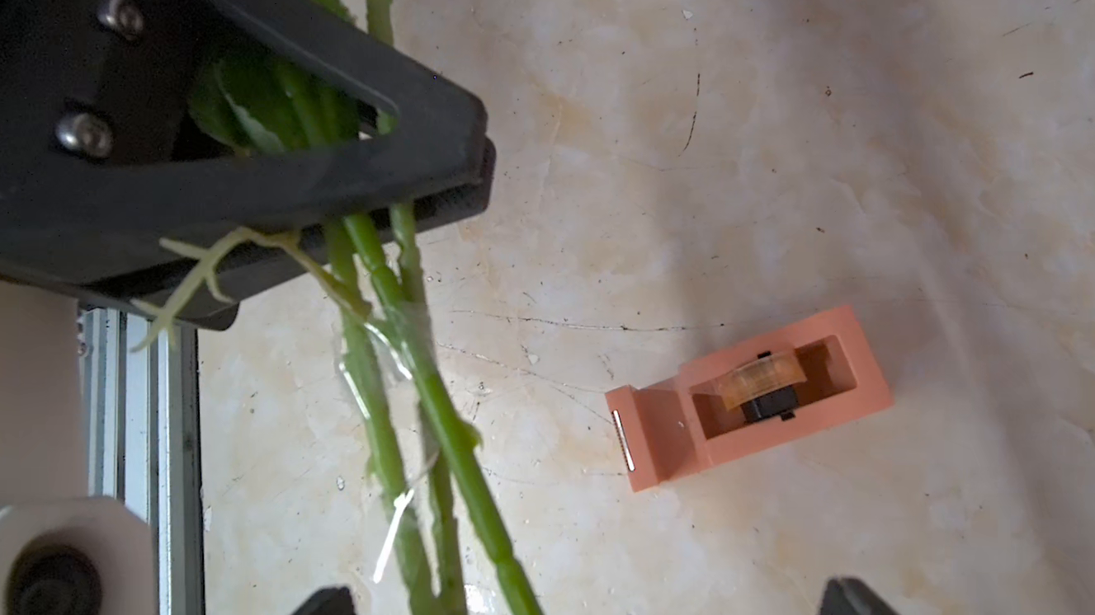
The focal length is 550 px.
[request] How far does the peach-orange tape dispenser extend at its longest? Reply in plain English.
[reply] The object referred to as the peach-orange tape dispenser is roughly 4.4 inches long.
